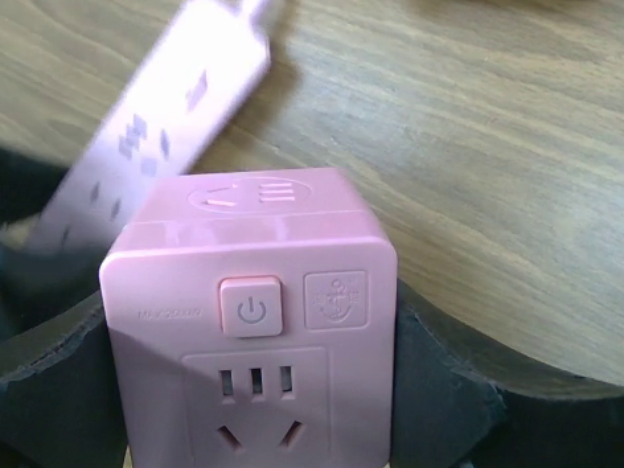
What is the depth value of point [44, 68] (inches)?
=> 11.8 inches
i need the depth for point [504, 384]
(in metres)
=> 0.070 metres
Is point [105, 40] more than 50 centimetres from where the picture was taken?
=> No
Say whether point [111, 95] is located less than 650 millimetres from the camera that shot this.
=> Yes
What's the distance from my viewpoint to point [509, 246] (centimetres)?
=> 22.5 centimetres
